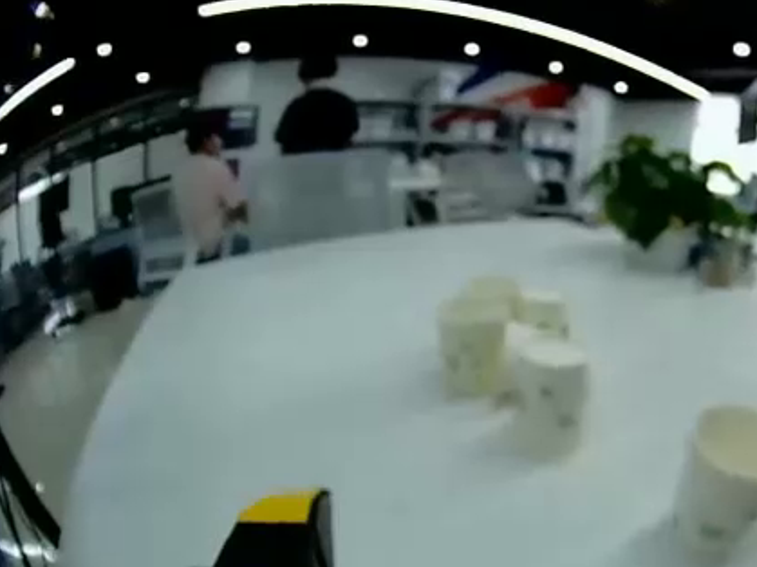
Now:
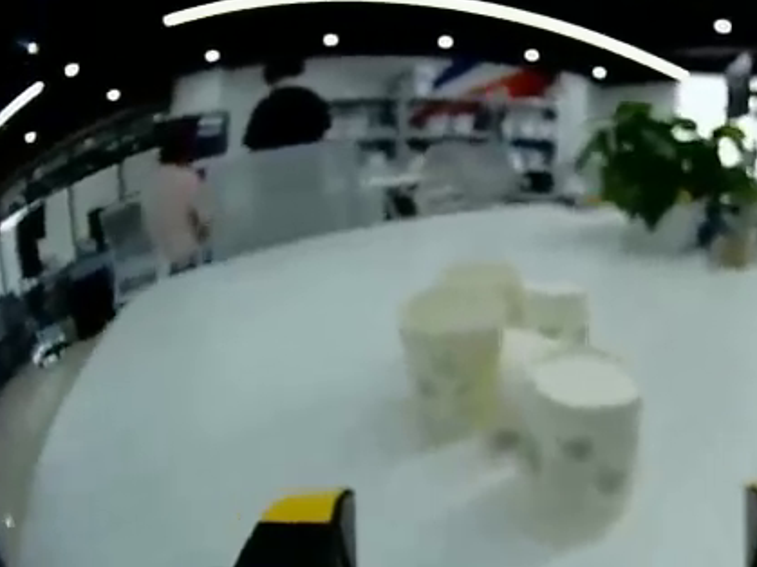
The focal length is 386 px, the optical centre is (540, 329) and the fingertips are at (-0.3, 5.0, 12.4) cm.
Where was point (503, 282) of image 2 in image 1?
[507, 293]
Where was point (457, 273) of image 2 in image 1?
[479, 283]
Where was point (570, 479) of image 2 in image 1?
[542, 419]
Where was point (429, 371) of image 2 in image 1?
[456, 350]
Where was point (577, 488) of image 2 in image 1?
[546, 424]
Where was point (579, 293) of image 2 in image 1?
[561, 301]
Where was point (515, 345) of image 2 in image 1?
[514, 334]
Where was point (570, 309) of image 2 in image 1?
[555, 312]
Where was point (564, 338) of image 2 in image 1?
[551, 331]
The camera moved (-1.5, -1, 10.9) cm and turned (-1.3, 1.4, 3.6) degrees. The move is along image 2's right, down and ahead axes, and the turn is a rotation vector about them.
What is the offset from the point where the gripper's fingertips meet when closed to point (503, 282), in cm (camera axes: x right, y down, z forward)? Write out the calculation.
Match in image 1: (507, 293)
Lens distortion: small
Corrected for the turn = (507, 293) rotated by (1.3, -1.4, -3.6) degrees = (495, 287)
Shift in x = 495 - 503 = -8 px, too small to triangulate
Depth ≈ 28.1 cm
Right of the camera = (x - centre x) · depth / focal length = (503 - 540) · 28.1 / 386 = -2.7 cm
Down from the camera = (y - centre y) · depth / focal length = (282 - 329) · 28.1 / 386 = -3.4 cm
Offset = (right, down, depth) - fingertips = (-2.7, -3.4, 28.1) - (-0.3, 5.0, 12.4) = (-2.4, -8.4, 15.7) cm
Between the fingers? no
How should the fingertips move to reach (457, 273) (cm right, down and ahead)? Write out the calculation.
Match in image 1: (479, 283)
Lens distortion: small
Corrected for the turn = (479, 283) rotated by (1.3, -1.4, -3.6) degrees = (466, 278)
Shift in x = 466 - 457 = 9 px, too small to triangulate
Depth ≈ 30.6 cm
Right of the camera = (x - centre x) · depth / focal length = (457 - 540) · 30.6 / 386 = -6.6 cm
Down from the camera = (y - centre y) · depth / focal length = (273 - 329) · 30.6 / 386 = -4.4 cm
Offset = (right, down, depth) - fingertips = (-6.6, -4.4, 30.6) - (-0.3, 5.0, 12.4) = (-6.3, -9.4, 18.2) cm
Between the fingers? no
